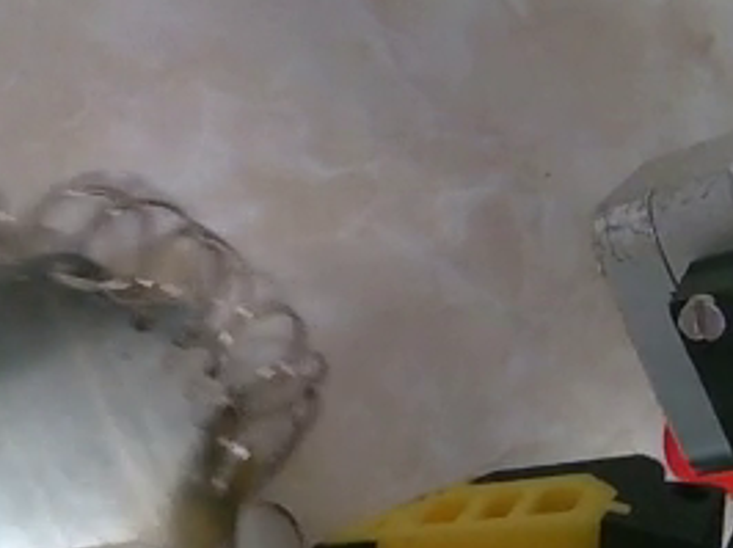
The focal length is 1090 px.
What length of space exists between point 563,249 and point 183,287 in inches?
4.69

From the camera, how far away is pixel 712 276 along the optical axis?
0.143 m

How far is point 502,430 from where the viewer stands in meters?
0.277

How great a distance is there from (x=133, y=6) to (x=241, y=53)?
0.027 metres

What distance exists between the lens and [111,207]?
0.208 metres

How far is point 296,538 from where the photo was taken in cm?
23.3

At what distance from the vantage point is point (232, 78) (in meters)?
0.230

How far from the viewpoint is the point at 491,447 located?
27.4 cm

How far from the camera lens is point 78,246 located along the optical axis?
7.97 inches

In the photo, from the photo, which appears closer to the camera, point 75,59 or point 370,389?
point 75,59

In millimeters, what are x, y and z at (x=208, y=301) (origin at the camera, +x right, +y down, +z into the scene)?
(-33, 6, 221)

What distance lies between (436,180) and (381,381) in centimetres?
5.2

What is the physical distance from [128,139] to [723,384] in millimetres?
119

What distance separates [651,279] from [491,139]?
13.8cm

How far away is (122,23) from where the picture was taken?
8.35 inches

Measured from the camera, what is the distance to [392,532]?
0.725 ft

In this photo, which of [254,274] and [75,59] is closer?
[75,59]

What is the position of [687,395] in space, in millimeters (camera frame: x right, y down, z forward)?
(41, 15, 151)

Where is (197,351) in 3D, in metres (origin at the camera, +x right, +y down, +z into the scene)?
(-0.035, 0.016, 0.219)

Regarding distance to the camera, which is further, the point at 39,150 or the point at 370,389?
the point at 370,389

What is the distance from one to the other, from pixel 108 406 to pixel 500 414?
10.8cm
